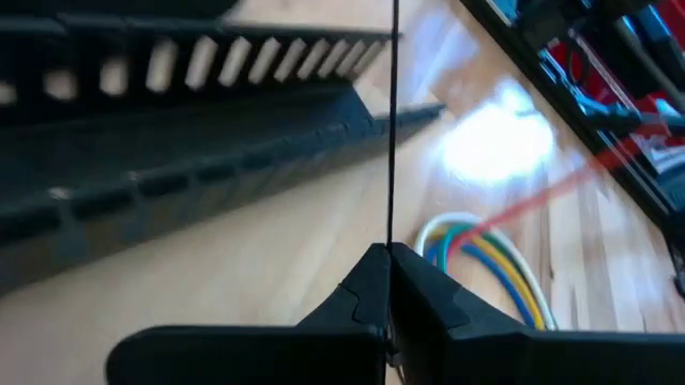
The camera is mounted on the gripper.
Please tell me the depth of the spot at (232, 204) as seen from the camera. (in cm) Roughly 13.7 centimeters
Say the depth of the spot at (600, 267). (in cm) Roughly 32.7 centimeters
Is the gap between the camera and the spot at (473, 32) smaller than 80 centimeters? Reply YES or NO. YES
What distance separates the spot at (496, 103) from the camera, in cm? Roughly 34.9 centimeters
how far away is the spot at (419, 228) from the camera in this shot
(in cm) Roughly 20.3 centimeters
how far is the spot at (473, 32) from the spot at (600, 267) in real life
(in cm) Roughly 28.5 centimeters
